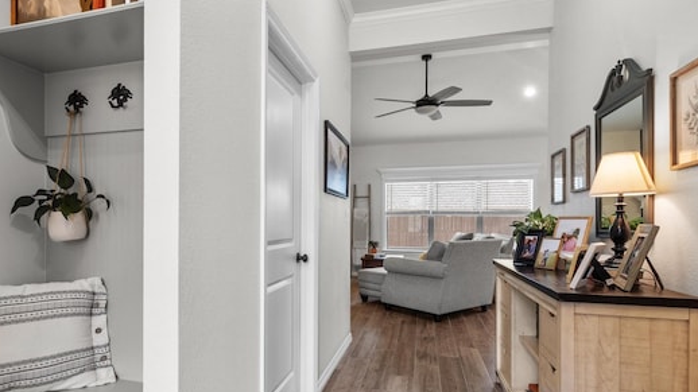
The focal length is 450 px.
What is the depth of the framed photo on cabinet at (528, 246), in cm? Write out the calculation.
Edges: (529, 229), (529, 267)
Real size: about 23.1 cm
Apparent size = 267 - 229 = 38 px
Distance = focal length * real size / apparent size = 450 * 23.1 / 38 = 273.6 cm
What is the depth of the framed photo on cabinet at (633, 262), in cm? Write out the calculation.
Edges: (649, 224), (621, 290)
Real size: about 26.8 cm
Apparent size = sqrt((649 - 621)^2 + (290 - 224)^2) = 72 px
Distance = focal length * real size / apparent size = 450 * 26.8 / 72 = 167.5 cm
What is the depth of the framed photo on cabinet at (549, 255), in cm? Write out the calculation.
Edges: (551, 236), (544, 269)
Real size: about 18.6 cm
Apparent size = sqrt((551 - 544)^2 + (269 - 236)^2) = 34 px
Distance = focal length * real size / apparent size = 450 * 18.6 / 34 = 246.2 cm
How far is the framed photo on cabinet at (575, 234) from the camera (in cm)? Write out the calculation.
Edges: (570, 216), (570, 258)
Real size: about 22.5 cm
Apparent size = 258 - 216 = 42 px
Distance = focal length * real size / apparent size = 450 * 22.5 / 42 = 241.1 cm
